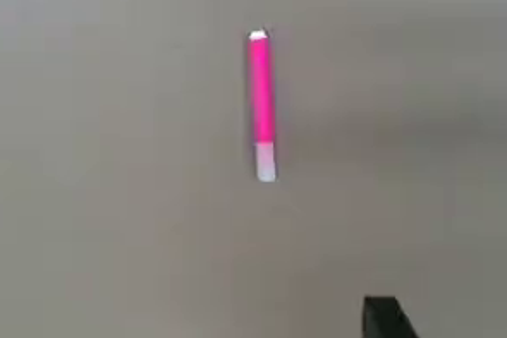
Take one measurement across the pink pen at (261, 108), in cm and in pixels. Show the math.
Actual size ≈ 13.3 cm
Endpoints: (258, 31), (265, 180)
Size in pixels = √((265 - 258)² + (180 - 31)²) = 149 px
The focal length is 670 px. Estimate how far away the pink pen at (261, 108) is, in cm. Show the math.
Depth = focal length × actual size / size in pixels = 670 × 13.3 / 149 = 59.8 cm
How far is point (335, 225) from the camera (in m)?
0.609
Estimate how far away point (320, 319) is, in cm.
62.5
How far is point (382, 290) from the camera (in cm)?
61.9
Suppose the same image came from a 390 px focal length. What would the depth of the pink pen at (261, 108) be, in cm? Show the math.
Depth = focal length × actual size / size in pixels = 390 × 13.3 / 149 = 34.8 cm
